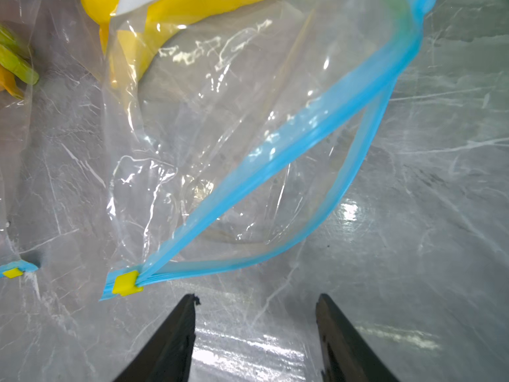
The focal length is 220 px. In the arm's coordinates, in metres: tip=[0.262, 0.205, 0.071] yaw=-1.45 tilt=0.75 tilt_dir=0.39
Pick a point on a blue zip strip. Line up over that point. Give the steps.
Blue zip strip: pixel (18, 264)
Where the gripper would land: (279, 282)
Offset right in the picture ≈ -0.230 m
Offset up in the picture ≈ 0.004 m
Picture right, in the arm's axes = (cos(yaw), sin(yaw)) = (cos(-1.45), sin(-1.45)) = (0.121, -0.993)
Picture up, in the arm's axes = (-sin(yaw), cos(yaw)) = (0.993, 0.121)
Move = offset right * picture right + offset up * picture up = -0.230 * (0.121, -0.993) + 0.004 * (0.993, 0.121) = (-0.024, 0.229) m
Goal = tip + move = (0.262, 0.205) + (-0.024, 0.229) = (0.238, 0.434) m
Distance to move = sqrt((-0.024)^2 + 0.229^2) = 0.230 m
Lined up before moving (within 0.02 m)? 0.230 >= 0.02, so no
